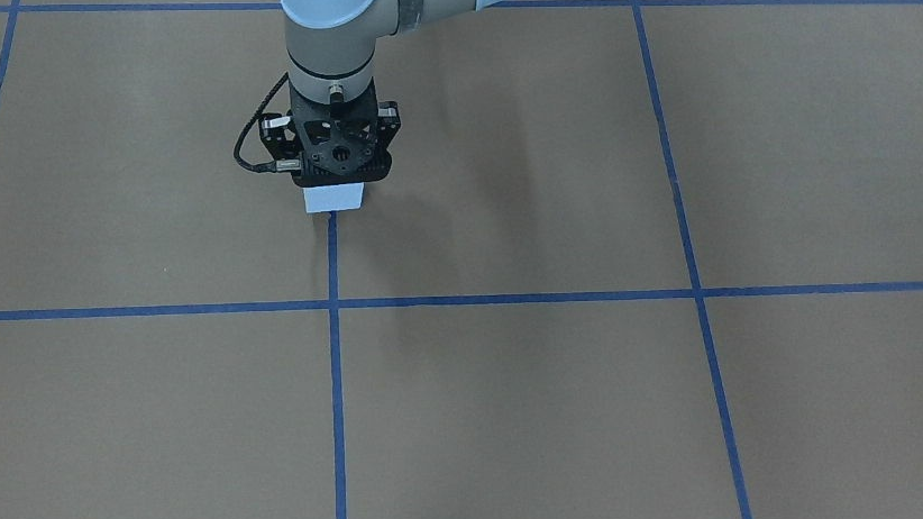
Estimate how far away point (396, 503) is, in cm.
75.5
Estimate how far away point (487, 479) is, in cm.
76.8
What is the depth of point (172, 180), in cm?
88.3
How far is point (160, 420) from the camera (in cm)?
77.6
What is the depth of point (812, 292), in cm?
86.8
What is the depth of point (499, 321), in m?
0.83
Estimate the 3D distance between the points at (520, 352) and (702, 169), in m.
0.32
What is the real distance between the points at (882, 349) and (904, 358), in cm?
2.4
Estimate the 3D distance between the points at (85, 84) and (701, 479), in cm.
81.0
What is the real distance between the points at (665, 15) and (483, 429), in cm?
59.6
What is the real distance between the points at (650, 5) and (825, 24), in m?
0.23
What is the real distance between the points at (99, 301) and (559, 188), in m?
0.53
